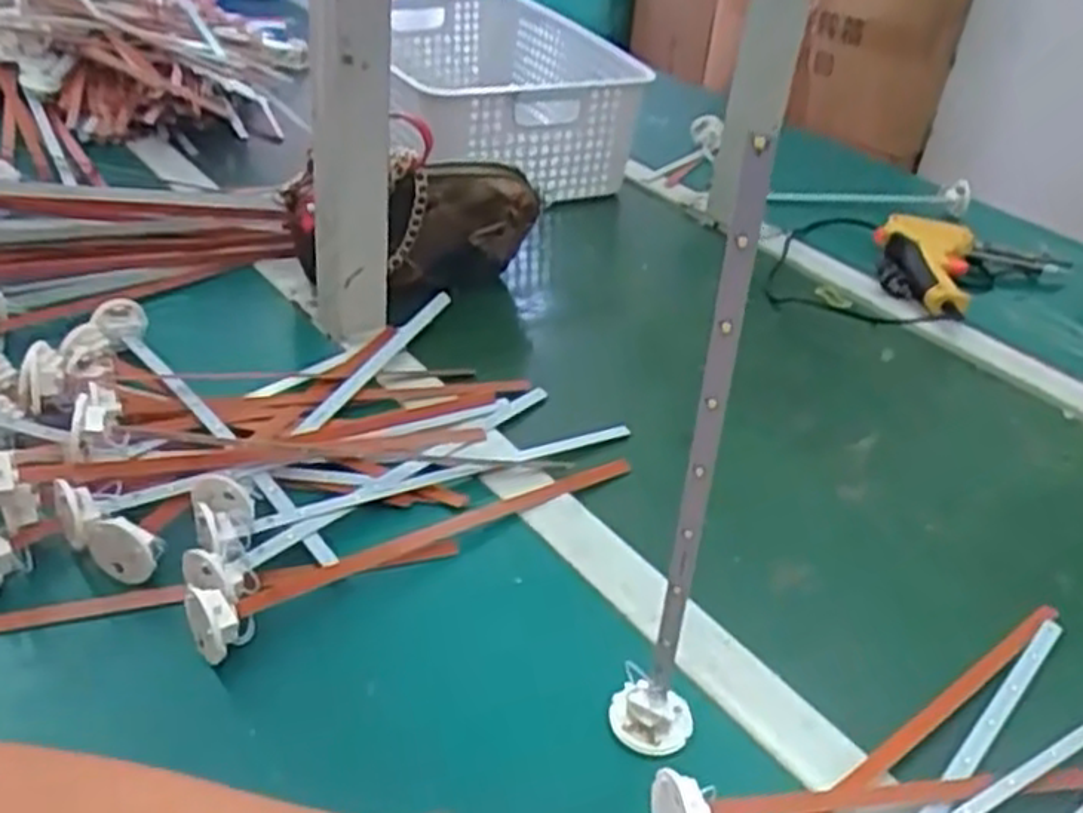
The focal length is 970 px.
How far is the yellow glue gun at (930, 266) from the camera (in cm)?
88.6
